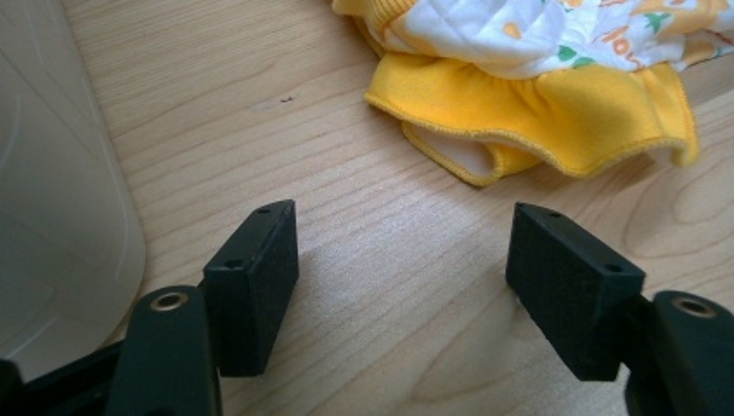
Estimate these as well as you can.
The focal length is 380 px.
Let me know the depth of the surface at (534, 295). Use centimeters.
About 8 centimeters

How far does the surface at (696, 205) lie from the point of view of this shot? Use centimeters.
About 12 centimeters

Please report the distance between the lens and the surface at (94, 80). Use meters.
About 0.14 meters

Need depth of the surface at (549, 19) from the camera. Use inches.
About 5 inches

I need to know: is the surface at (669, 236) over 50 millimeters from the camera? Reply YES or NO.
YES

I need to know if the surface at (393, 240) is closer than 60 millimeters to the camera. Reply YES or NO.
NO

